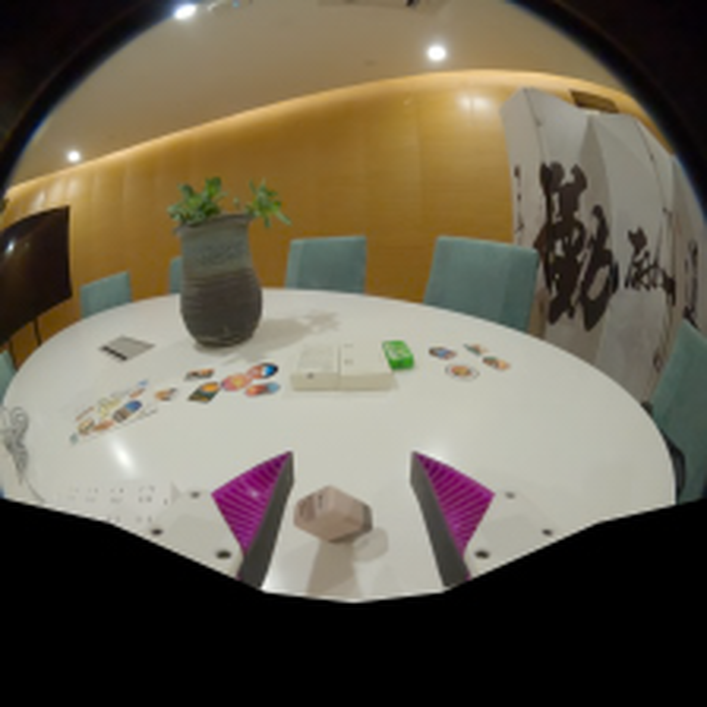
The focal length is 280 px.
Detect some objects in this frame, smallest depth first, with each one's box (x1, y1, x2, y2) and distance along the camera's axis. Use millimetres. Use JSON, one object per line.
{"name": "pink polyhedral stone", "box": [294, 486, 372, 543], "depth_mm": 156}
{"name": "colourful round sticker", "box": [246, 382, 281, 398], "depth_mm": 405}
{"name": "white box", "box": [341, 344, 395, 391], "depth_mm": 407}
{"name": "white box", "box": [290, 344, 338, 391], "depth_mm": 408}
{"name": "green leafy plant", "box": [167, 177, 290, 227], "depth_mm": 420}
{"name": "colourful round sticker", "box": [221, 372, 249, 391], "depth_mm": 433}
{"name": "colourful round sticker", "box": [445, 363, 480, 379], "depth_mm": 443}
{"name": "colourful round sticker", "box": [246, 363, 278, 379], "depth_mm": 463}
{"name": "green box", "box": [382, 341, 413, 369], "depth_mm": 473}
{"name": "dark ceramic vase", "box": [174, 215, 262, 347], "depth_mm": 495}
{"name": "gray notebook", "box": [101, 338, 155, 360], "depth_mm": 585}
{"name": "teal chair", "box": [423, 237, 540, 331], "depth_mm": 980}
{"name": "teal chair", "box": [284, 237, 366, 294], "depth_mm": 1396}

